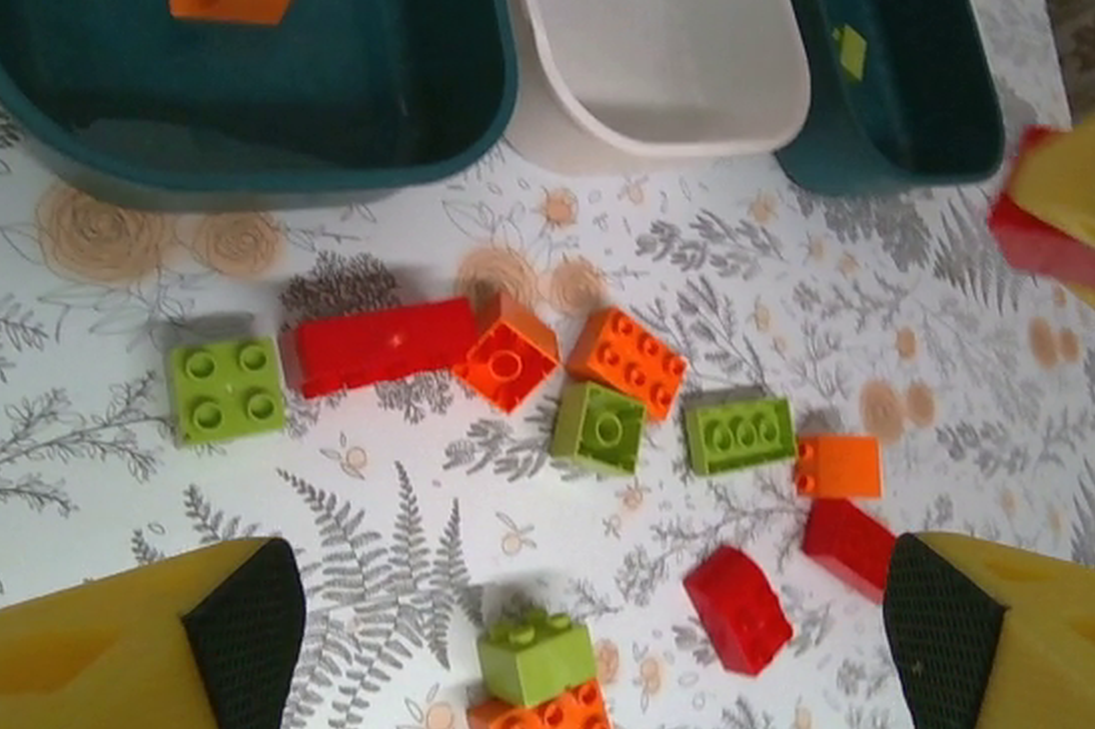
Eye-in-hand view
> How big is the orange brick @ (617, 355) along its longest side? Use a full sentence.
The overall length of the orange brick @ (617, 355) works out to 5.2 cm.
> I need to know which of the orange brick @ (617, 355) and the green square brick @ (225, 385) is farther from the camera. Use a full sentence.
Looking at the orange brick @ (617, 355) and the green square brick @ (225, 385), the one further back is the orange brick.
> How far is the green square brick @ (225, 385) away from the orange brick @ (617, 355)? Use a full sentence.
A string stretched from the green square brick @ (225, 385) to the orange brick @ (617, 355) would measure 15.7 cm.
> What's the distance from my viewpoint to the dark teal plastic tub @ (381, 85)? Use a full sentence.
Relative to the camera, the dark teal plastic tub @ (381, 85) sits at a depth of 32.3 cm.
